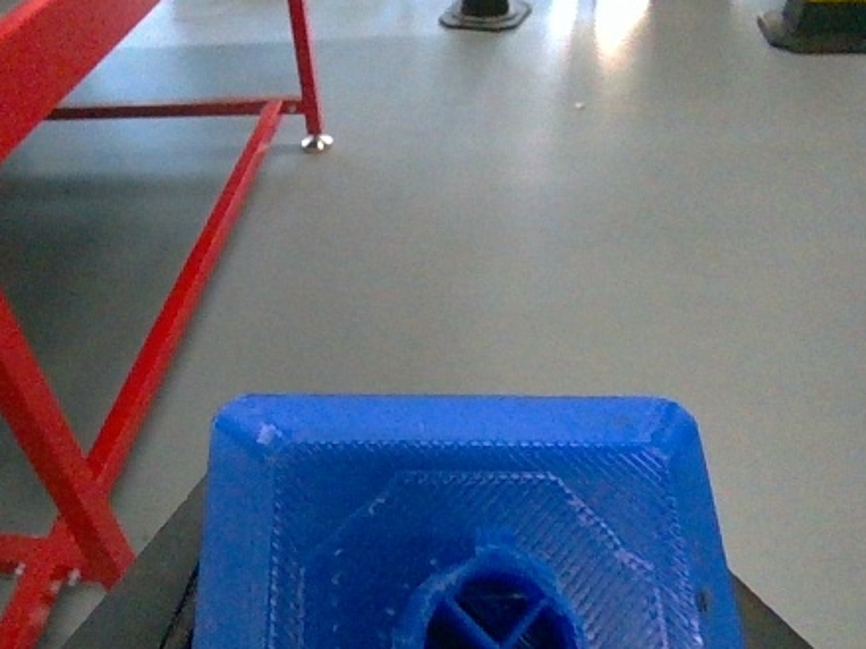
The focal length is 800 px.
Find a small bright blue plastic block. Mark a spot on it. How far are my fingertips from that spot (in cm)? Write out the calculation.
Where the fingertips would meet: at (434, 481), depth ≈ 10.0 cm
Small bright blue plastic block: at (442, 576), depth ≈ 6.1 cm
Forward = object depth − fingertip depth = 6.1 − 10.0 = -3.9 cm
Right of the fingertips ≈ -0.3 cm
Down from the fingertips ≈ -0.2 cm
Distance = √(forward² + right² + down²) = √((-3.9)² + (-0.3)² + (-0.2)²) = 3.9 cm
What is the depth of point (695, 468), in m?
0.07
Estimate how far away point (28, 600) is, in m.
1.03
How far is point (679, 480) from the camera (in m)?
0.07
